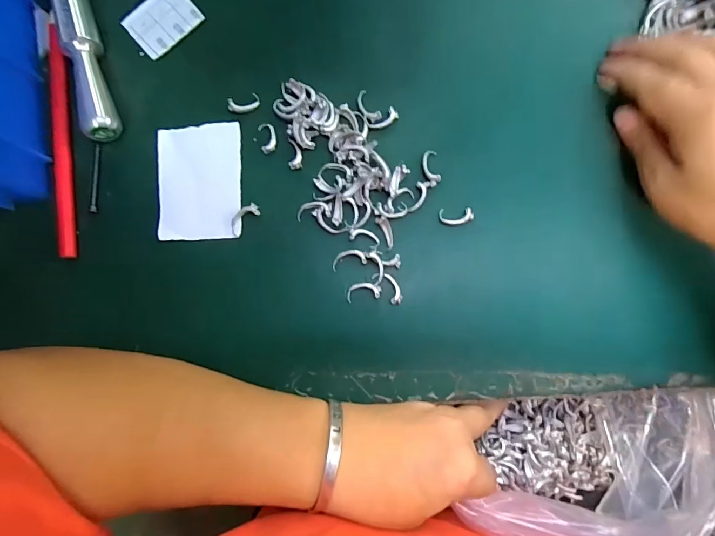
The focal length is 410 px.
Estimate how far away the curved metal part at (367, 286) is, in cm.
25.8
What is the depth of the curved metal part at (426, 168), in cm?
26.3
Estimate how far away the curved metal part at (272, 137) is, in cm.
26.7
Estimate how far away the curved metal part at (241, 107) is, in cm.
27.0
